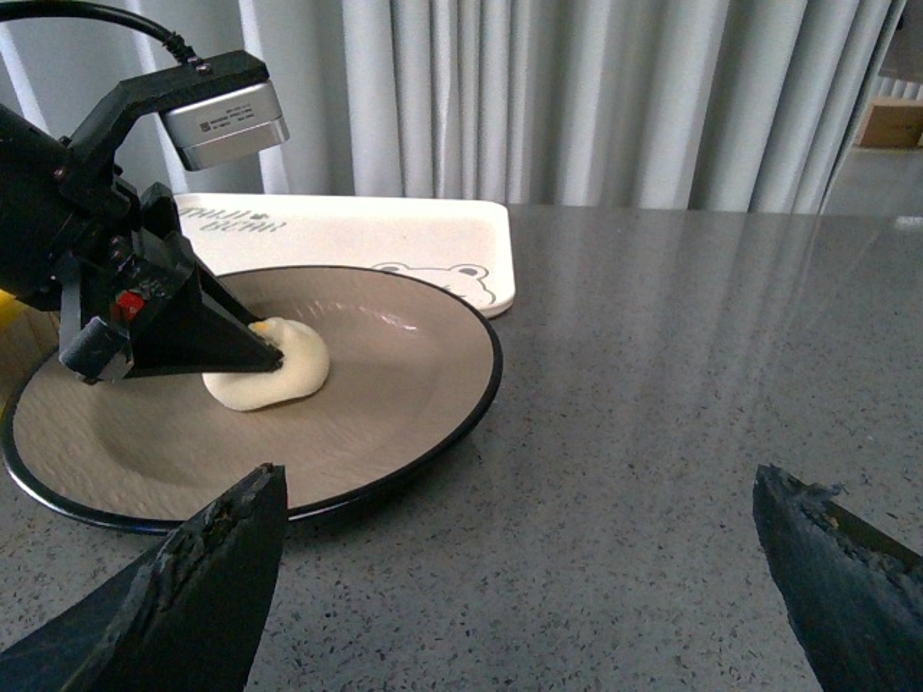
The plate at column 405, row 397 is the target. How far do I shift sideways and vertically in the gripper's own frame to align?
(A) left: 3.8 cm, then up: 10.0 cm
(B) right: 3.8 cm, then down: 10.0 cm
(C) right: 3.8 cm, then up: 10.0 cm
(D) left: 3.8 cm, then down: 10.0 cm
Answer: D
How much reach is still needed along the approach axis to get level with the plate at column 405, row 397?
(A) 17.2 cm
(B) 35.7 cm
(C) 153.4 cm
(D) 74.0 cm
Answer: A
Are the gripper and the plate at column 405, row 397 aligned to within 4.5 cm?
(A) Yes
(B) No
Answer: B
